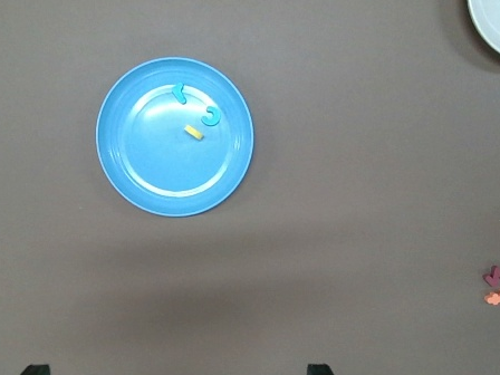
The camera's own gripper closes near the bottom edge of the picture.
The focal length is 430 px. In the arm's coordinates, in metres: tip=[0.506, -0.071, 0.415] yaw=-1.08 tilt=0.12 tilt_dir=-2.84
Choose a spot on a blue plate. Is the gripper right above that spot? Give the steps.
Blue plate: pixel (175, 127)
Spot straight below the gripper: (206, 195)
Gap right in the image: about -0.039 m
Gap up in the image: about 0.087 m
Image right, in the arm's axes = (cos(yaw), sin(yaw)) = (cos(-1.08), sin(-1.08)) = (0.471, -0.882)
Image up, in the arm's axes = (-sin(yaw), cos(yaw)) = (0.882, 0.471)
Move = gap right * image right + gap up * image up = -0.039 * (0.471, -0.882) + 0.087 * (0.882, 0.471) = (0.058, 0.075) m
Goal = tip + move = (0.506, -0.071) + (0.058, 0.075) = (0.564, 0.004) m
Length of the move = sqrt(0.058^2 + 0.075^2) = 0.095 m
Lined up (within 0.02 m)? 0.095 >= 0.02, so no
